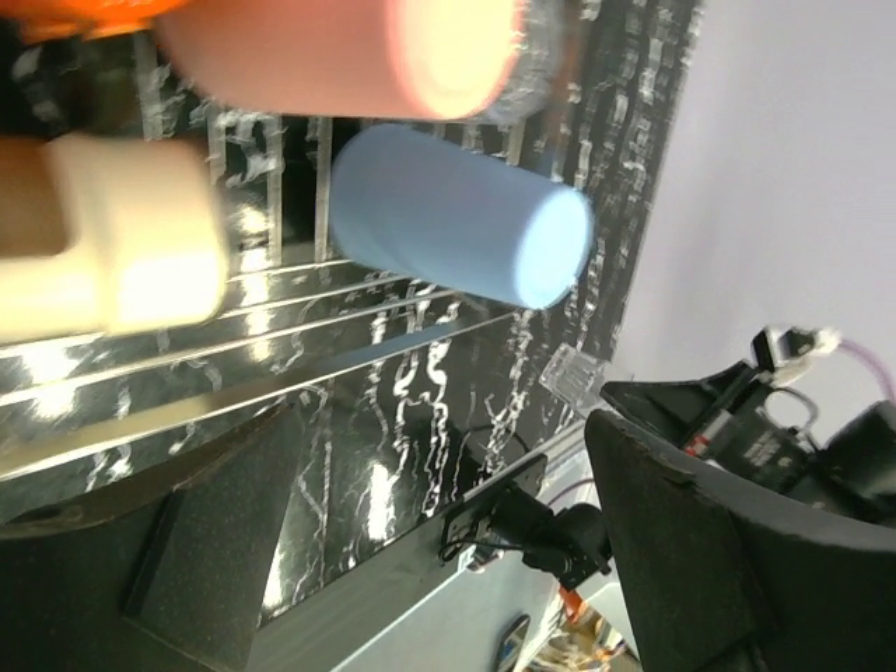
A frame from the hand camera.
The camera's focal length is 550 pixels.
1. Relative to the orange mug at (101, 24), is a rightward gripper move in the camera view a move toward or away from it? Format: JSON
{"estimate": "away from"}
2. Starting at the blue cup in the picture, which direction, right or left, leads horizontally to the orange mug? Format: JSON
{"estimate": "left"}
3. If this were one lens of a stereo pair, which would show the larger disparity between left and right images: the blue cup or the orange mug? Format: JSON
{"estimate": "the orange mug"}
